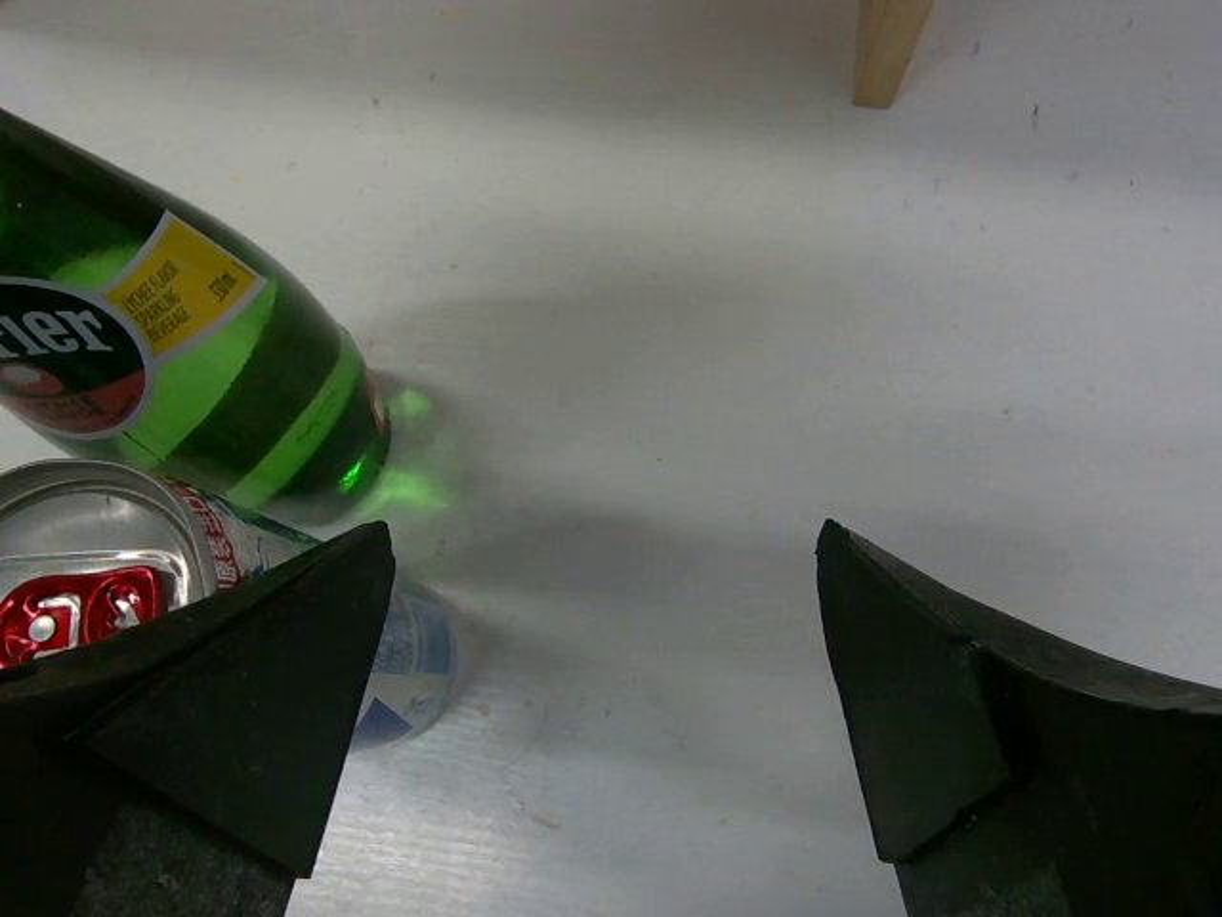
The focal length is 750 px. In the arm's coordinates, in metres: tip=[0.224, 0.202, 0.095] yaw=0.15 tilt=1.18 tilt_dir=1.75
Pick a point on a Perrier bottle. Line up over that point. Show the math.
Perrier bottle: pixel (163, 352)
Going straight down, the gripper lands at: (632, 600)
Offset right in the picture ≈ -0.084 m
Offset up in the picture ≈ 0.035 m
Picture right, in the arm's axes = (cos(yaw), sin(yaw)) = (cos(0.15), sin(0.15)) = (0.989, 0.149)
Picture up, in the arm's axes = (-sin(yaw), cos(yaw)) = (-0.149, 0.989)
Move = offset right × picture right + offset up × picture up = -0.084 × (0.989, 0.149) + 0.035 × (-0.149, 0.989) = (-0.088, 0.022) m
Goal = tip + move = (0.224, 0.202) + (-0.088, 0.022) = (0.136, 0.224) m
Distance to move = √((-0.088)² + 0.022²) = 0.091 m
Lined up before moving (within 0.02 m)? 0.091 ≥ 0.02, so no
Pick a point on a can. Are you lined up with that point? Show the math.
Can: pixel (107, 545)
Going straight down, the gripper lands at: (632, 600)
Offset right in the picture ≈ -0.069 m
Offset up in the picture ≈ -0.008 m (measured parallel to the ground, though from here the point appears above the landing spot)
Picture right, in the arm's axes = (cos(yaw), sin(yaw)) = (cos(0.15), sin(0.15)) = (0.989, 0.149)
Picture up, in the arm's axes = (-sin(yaw), cos(yaw)) = (-0.149, 0.989)
Move = offset right × picture right + offset up × picture up = -0.069 × (0.989, 0.149) + (-0.008) × (-0.149, 0.989) = (-0.067, -0.018) m
Goal = tip + move = (0.224, 0.202) + (-0.067, -0.018) = (0.157, 0.184) m
Distance to move = √((-0.067)² + (-0.018)²) = 0.069 m
Lined up (within 0.02 m)? 0.069 ≥ 0.02, so no
